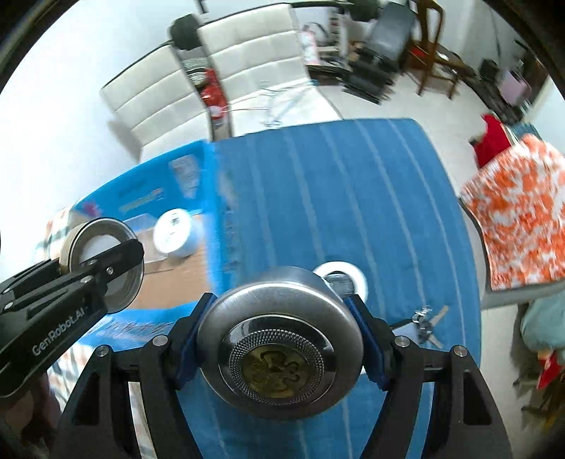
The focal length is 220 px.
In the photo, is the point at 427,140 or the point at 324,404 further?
the point at 427,140

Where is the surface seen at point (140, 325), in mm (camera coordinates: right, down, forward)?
(-199, 121, 246)

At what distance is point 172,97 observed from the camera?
73.7 cm

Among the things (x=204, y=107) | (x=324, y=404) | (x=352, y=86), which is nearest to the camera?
(x=324, y=404)

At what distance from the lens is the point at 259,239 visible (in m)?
0.315

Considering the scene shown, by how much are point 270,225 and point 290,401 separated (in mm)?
261

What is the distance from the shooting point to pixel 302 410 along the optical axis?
73 mm

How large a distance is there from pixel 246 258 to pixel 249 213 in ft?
0.226

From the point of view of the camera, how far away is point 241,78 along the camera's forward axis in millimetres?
757

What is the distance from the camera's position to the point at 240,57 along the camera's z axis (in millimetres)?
664

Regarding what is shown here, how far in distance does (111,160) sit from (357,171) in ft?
3.819

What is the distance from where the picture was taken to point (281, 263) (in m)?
0.300

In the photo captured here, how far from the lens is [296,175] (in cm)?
33.4

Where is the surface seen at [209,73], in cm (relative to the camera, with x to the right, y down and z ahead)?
(-51.4, -122.1, 118.4)

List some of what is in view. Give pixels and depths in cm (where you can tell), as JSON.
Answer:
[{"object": "gold tin", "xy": [99, 243]}, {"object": "silver round tin", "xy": [279, 353], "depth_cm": 7.4}]

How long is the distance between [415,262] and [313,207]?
171mm

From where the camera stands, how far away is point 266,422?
23.8 centimetres

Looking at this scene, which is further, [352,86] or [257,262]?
[352,86]
